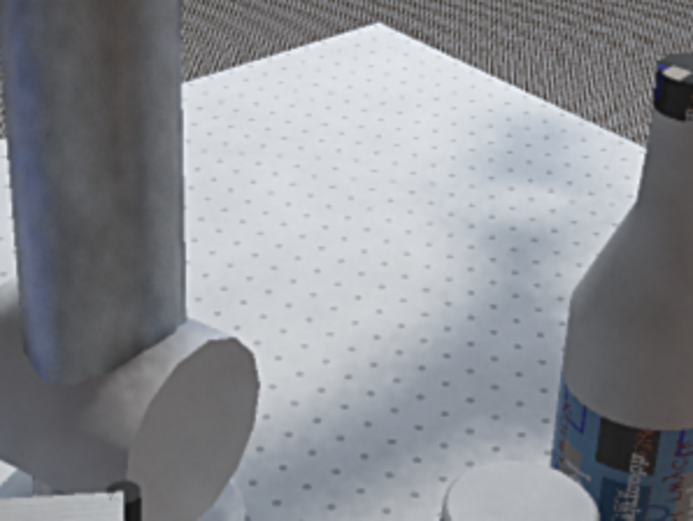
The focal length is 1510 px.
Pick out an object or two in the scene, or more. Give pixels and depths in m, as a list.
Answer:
- bottle (654, 380): 0.629 m

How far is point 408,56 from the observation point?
4.380 ft

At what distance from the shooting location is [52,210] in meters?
0.632

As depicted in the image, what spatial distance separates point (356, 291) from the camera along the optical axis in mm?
1004

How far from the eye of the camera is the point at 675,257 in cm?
61.7

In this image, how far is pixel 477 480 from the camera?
61.6 centimetres
